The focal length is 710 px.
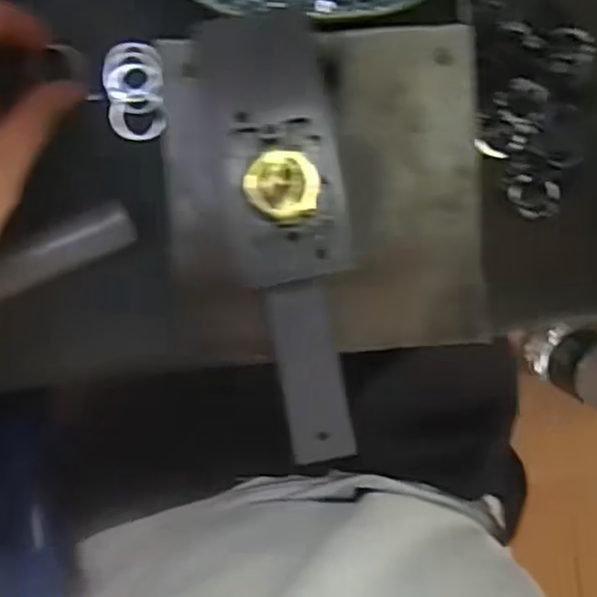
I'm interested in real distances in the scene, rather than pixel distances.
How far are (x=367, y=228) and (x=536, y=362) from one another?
2.831ft

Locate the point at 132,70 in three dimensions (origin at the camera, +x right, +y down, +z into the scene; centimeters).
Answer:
(-8.0, -11.0, 33.8)

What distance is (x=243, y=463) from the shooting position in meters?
0.476

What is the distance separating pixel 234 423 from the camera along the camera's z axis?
475mm

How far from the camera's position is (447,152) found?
333mm

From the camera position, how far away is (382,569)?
36.2 cm

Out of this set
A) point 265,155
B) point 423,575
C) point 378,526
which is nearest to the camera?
point 265,155

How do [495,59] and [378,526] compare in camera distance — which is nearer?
[495,59]

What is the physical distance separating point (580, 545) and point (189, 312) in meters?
1.163

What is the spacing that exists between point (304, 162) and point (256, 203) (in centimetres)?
2.5

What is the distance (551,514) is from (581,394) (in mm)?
403

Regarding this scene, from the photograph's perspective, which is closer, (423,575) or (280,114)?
(280,114)

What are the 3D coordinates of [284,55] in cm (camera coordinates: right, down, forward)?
(-0.5, -9.4, 27.2)

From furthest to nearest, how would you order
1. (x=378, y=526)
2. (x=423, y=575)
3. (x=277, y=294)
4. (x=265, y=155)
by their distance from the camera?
1. (x=378, y=526)
2. (x=423, y=575)
3. (x=277, y=294)
4. (x=265, y=155)

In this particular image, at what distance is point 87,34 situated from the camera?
336mm

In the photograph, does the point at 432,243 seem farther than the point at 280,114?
Yes

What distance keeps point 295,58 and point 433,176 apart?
0.310 feet

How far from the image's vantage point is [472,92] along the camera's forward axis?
0.336 meters

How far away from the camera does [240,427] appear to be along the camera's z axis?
1.563ft

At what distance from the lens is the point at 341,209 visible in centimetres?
28.4

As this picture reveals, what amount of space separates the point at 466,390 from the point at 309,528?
0.166m

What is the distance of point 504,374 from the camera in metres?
0.520

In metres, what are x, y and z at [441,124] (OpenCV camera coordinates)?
(0.067, -0.082, 0.333)
